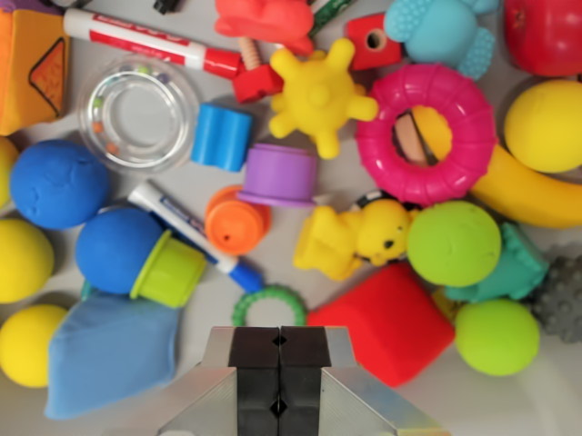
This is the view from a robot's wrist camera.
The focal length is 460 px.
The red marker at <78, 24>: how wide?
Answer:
approx. 0.017 m
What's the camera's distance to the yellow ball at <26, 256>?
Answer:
approx. 0.334 m
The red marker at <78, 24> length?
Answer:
approx. 0.121 m
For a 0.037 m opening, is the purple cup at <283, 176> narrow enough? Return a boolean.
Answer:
false
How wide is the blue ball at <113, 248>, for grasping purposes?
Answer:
approx. 0.049 m
